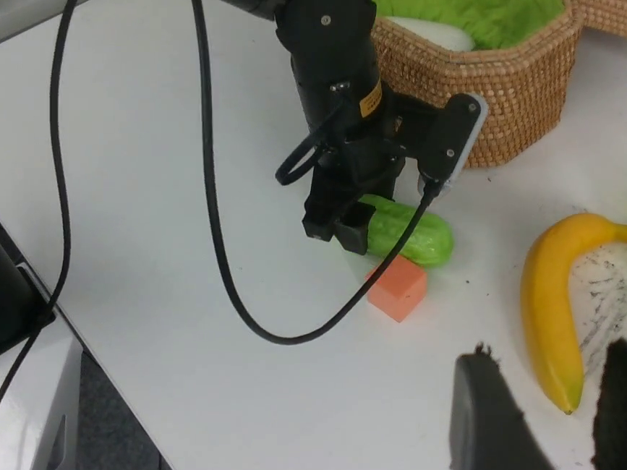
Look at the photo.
the spot at (199,174) camera depth: 67.7 centimetres
closest between the spot at (262,463) and the spot at (73,194): the spot at (262,463)
range the spot at (75,266) to the spot at (73,194): 9.9 centimetres
